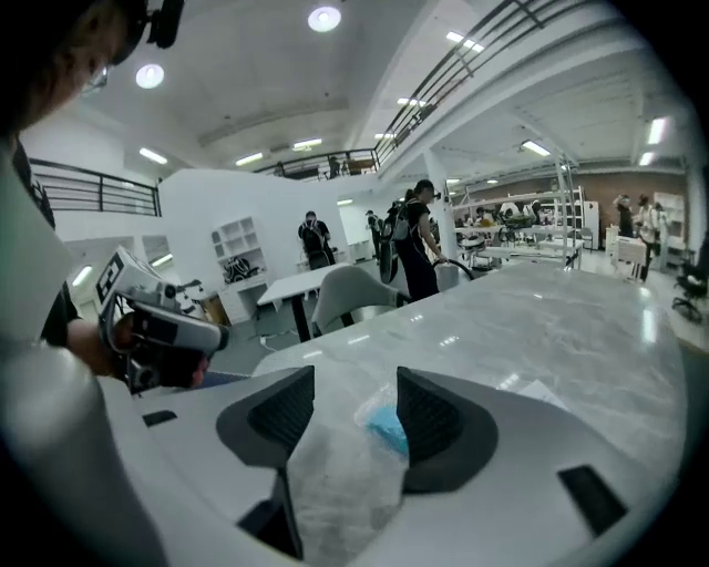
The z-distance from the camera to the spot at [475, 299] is 17.1 in.
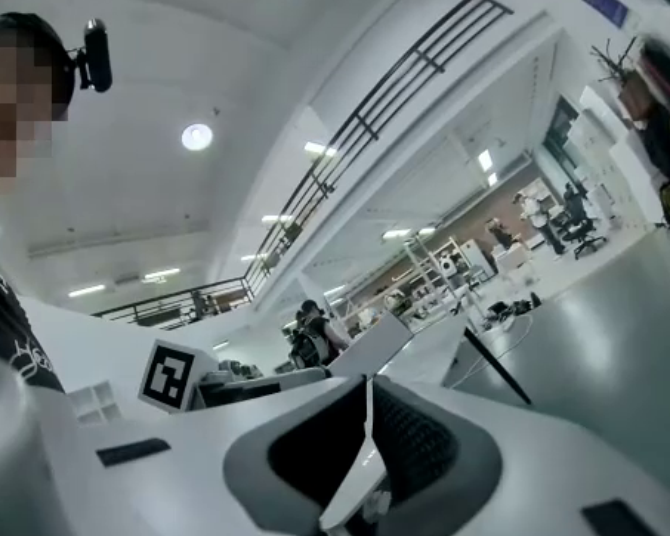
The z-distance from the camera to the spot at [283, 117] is 161.5 in.
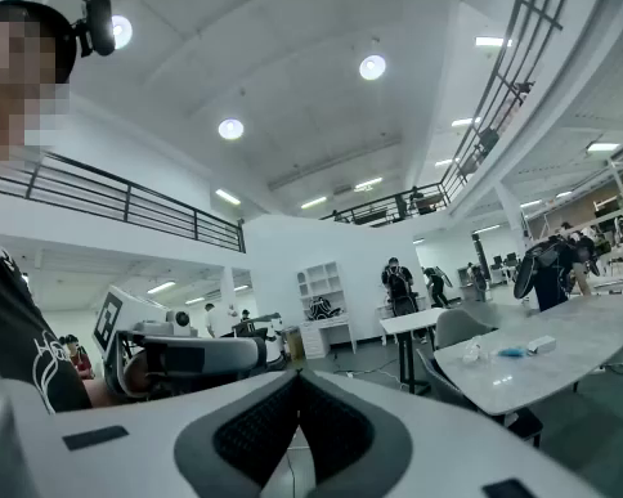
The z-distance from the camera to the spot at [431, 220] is 202.7 in.
